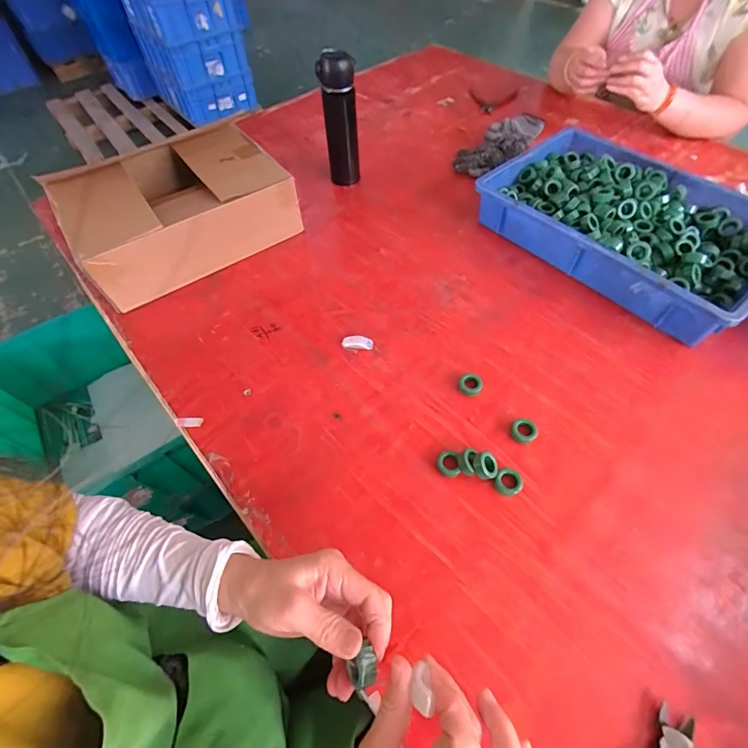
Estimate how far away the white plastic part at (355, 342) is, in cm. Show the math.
Edge pixels: (341, 342), (373, 343)
Real size ≈ 4.8 cm
Apparent size = √((373 - 341)² + (343 - 342)²) = 32 px
Focal length ≈ 390 px
Depth = focal length × real size / apparent size = 390 × 4.8 / 32 = 58.5 cm
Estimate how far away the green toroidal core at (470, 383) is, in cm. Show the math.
Edge pixels: (457, 384), (482, 384)
Real size ≈ 3.4 cm
Apparent size = 482 - 457 = 25 px
Depth = focal length × real size / apparent size = 390 × 3.4 / 25 = 53.0 cm
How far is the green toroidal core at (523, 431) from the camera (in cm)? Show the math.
Edge pixels: (510, 431), (538, 431)
Real size ≈ 3.5 cm
Apparent size = 538 - 510 = 28 px
Depth = focal length × real size / apparent size = 390 × 3.5 / 28 = 48.8 cm
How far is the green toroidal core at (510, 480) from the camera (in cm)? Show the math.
Edge pixels: (493, 481), (522, 481)
Real size ≈ 3.4 cm
Apparent size = 522 - 493 = 29 px
Depth = focal length × real size / apparent size = 390 × 3.4 / 29 = 45.7 cm
